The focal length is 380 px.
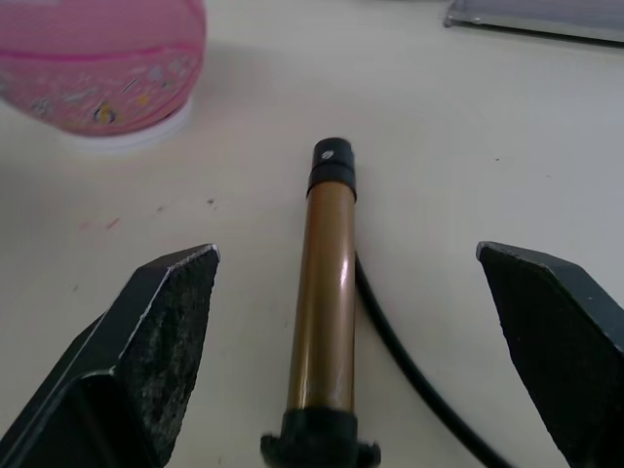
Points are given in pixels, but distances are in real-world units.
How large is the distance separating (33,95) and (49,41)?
42mm

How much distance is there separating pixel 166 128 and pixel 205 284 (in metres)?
0.275

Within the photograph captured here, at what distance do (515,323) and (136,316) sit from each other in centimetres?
7.8

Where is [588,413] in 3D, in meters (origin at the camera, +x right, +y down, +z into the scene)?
(0.046, 0.031, 0.063)

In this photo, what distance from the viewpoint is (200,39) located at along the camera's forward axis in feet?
1.006

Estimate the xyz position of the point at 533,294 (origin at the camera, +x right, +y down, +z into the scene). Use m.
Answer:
(0.045, 0.013, 0.077)

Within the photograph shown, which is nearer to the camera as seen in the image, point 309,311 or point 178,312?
point 178,312

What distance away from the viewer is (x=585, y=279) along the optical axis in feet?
0.230

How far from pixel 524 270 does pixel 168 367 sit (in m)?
0.074

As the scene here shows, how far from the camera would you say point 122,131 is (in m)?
0.301

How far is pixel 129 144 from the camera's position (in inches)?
12.53

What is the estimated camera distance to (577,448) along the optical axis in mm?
66

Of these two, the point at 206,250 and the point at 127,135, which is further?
the point at 127,135

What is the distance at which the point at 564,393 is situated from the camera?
69mm

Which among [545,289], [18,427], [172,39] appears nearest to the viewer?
[18,427]

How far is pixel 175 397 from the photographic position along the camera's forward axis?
0.236ft

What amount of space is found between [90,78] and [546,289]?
0.290 meters

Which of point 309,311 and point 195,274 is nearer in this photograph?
point 195,274

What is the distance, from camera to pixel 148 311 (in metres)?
0.063

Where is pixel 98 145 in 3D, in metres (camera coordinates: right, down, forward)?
(-0.177, -0.069, 0.313)

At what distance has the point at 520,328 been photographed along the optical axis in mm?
83

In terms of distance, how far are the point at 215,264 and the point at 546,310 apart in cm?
7.6

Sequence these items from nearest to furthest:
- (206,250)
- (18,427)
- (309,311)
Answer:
(18,427) → (206,250) → (309,311)
